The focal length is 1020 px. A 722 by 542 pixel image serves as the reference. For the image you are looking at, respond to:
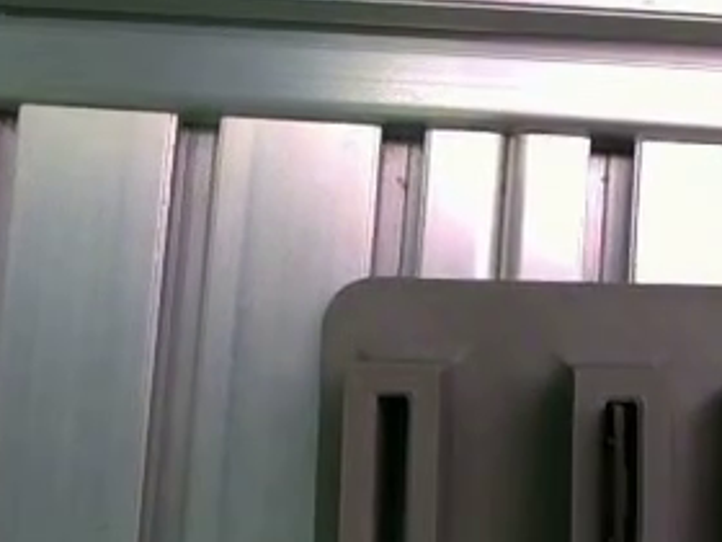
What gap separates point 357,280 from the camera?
0.19 meters

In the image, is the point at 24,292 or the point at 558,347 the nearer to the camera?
the point at 558,347

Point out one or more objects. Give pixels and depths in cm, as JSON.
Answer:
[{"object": "stick", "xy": [622, 483], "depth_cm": 16.0}]

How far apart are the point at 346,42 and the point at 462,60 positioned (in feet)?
0.07

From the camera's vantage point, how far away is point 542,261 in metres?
0.19

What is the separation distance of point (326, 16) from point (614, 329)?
0.263ft

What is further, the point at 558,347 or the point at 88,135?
the point at 88,135

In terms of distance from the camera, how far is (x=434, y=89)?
7.49 inches

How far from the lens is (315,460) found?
0.19 metres

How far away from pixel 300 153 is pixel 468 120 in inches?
1.26

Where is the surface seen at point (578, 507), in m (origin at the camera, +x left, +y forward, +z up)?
(-0.035, 0.162, -0.038)

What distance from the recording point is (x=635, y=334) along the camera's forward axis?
0.18 m

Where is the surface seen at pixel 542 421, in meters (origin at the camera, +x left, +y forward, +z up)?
(-0.032, 0.179, -0.027)

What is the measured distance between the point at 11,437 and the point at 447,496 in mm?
82

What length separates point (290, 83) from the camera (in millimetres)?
194

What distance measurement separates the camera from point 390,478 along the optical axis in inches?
6.83

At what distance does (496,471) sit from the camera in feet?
0.59
